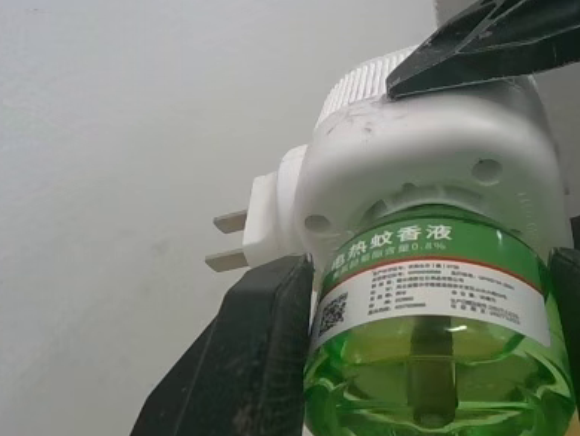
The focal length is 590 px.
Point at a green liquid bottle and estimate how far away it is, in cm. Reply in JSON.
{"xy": [437, 371], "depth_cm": 8.2}
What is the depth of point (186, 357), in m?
0.070
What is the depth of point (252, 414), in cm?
6.0
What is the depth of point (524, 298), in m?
0.085
